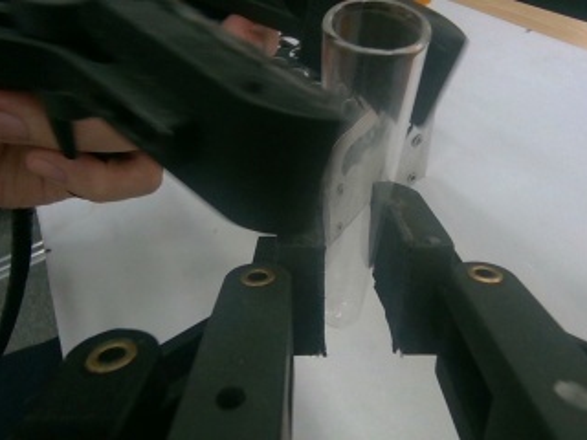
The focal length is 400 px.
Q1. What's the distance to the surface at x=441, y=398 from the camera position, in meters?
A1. It's about 0.180 meters away.

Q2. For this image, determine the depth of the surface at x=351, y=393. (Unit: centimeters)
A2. Estimated at 18.8 centimeters.

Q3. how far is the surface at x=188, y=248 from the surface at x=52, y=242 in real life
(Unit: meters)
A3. It's about 0.102 meters.

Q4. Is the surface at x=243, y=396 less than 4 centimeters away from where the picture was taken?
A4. no

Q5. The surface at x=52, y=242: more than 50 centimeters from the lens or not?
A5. no

